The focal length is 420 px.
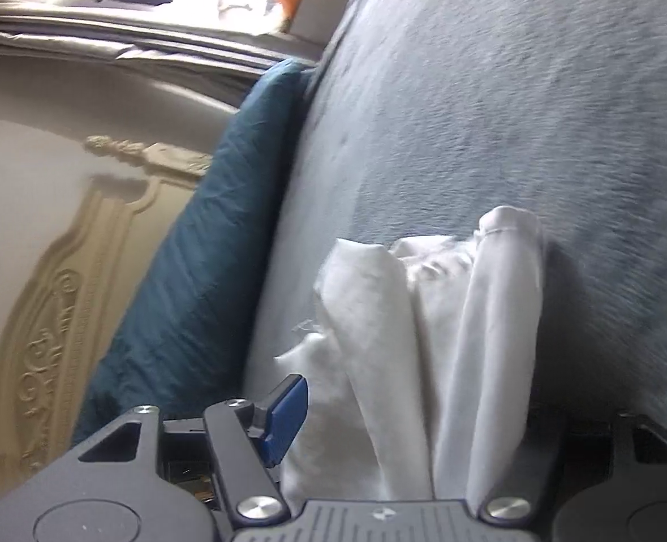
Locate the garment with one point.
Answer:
[433, 342]

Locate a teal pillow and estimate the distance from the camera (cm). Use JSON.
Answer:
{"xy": [195, 273], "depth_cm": 85.2}

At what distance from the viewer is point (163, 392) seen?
783 mm

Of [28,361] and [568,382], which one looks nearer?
[568,382]

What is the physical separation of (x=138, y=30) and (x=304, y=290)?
165.2 centimetres

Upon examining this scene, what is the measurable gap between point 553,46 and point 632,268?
96 millimetres

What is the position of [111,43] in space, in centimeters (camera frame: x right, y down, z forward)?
(-97.8, -96.9, 144.5)

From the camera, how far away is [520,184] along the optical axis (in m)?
0.135

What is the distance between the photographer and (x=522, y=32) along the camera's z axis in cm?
14.9

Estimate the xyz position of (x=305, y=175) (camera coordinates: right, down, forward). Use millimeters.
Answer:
(-46, -154, 673)

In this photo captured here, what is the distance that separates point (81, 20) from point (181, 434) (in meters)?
2.034

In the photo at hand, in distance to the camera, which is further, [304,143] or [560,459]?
[304,143]

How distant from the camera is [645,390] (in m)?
0.071

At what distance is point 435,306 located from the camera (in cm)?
12.6

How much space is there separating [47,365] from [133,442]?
4.907ft

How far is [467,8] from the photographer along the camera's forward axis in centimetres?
21.1

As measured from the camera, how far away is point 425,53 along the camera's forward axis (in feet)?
0.860

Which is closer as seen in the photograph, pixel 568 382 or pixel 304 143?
pixel 568 382

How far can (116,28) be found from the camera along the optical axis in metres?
1.412

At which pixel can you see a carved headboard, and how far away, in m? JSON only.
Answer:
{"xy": [82, 273], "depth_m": 1.336}
